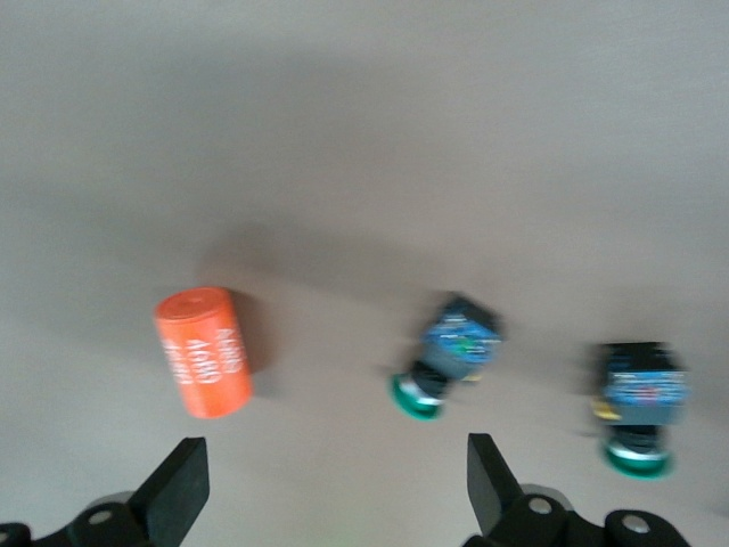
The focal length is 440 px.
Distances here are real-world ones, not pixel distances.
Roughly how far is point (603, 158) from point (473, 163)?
6.4 centimetres

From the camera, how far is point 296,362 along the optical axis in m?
0.320

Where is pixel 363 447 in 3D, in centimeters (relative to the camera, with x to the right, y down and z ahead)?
(-0.3, 13.2, 34.5)

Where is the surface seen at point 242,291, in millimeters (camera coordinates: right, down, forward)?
(-86, 9, 301)

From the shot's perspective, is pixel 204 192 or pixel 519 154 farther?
pixel 204 192

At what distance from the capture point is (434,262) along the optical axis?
0.867ft

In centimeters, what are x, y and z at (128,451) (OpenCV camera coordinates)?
(-22.3, 16.1, 40.6)

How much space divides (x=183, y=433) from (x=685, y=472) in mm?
384

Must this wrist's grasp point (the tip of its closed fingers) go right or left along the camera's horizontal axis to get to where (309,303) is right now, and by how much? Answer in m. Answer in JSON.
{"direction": "left", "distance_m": 0.029}

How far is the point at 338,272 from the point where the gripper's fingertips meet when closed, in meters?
0.133

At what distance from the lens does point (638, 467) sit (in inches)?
10.48

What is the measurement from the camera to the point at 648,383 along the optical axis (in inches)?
9.56

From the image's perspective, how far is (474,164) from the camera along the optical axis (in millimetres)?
234

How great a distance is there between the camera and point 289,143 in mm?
247

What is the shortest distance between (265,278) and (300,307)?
3.0cm

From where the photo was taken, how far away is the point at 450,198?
24.5 cm

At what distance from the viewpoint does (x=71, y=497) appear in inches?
18.11

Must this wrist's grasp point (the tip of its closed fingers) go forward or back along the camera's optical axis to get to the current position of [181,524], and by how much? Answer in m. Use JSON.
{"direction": "back", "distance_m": 0.036}

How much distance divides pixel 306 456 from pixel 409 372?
14.4 centimetres

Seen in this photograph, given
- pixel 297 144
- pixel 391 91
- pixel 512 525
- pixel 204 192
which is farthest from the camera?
pixel 204 192

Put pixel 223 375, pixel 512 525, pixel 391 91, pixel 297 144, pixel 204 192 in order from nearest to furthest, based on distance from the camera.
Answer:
pixel 512 525, pixel 391 91, pixel 297 144, pixel 204 192, pixel 223 375

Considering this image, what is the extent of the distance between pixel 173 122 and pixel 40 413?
1.061ft

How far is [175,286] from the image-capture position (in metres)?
0.310

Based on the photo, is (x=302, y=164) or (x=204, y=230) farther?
(x=204, y=230)

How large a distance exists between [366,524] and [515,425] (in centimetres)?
17.5

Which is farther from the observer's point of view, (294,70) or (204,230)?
(204,230)

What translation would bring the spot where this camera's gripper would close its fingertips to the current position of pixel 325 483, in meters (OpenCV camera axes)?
(-0.026, 0.112, 0.209)
